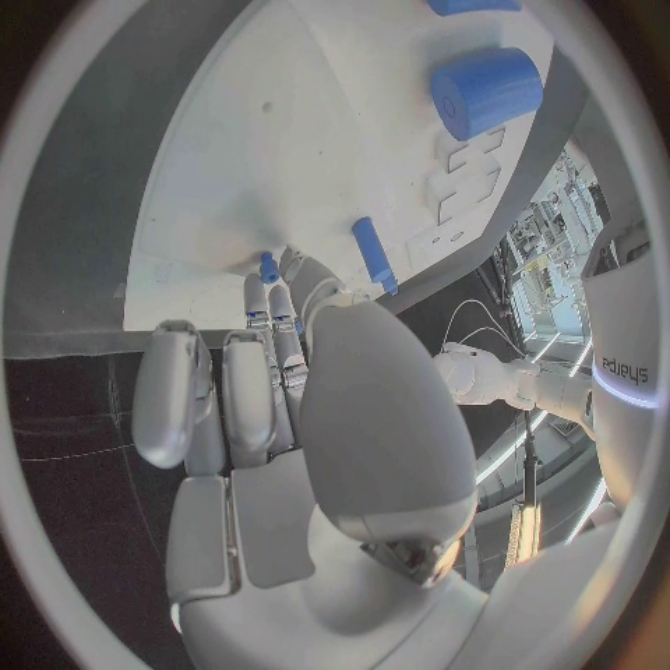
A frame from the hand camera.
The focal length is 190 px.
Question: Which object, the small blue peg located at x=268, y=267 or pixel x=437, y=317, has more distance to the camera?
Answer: pixel x=437, y=317

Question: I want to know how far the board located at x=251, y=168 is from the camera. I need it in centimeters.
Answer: 7.8

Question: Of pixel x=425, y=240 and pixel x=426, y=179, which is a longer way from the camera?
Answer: pixel x=425, y=240

